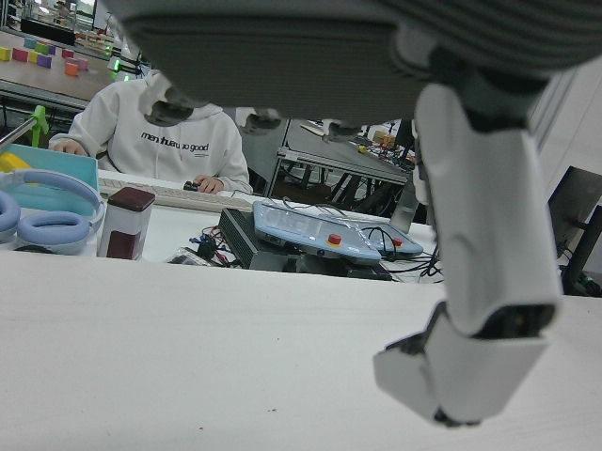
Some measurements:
which is nearer, the spot at (71, 242) or the spot at (439, 175)
spot at (439, 175)
does the spot at (264, 340) sit closer to the lens than the spot at (531, 267) does
(yes/no)
no
Which is farther away in this picture, the spot at (138, 161) or the spot at (409, 287)?
spot at (138, 161)
